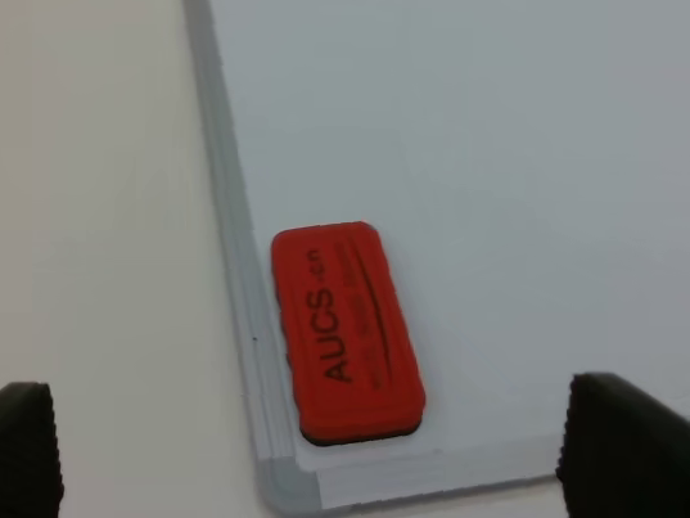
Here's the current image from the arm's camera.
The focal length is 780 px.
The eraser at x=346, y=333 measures 5.8 centimetres across.
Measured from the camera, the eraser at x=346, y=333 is 37.4 centimetres away.
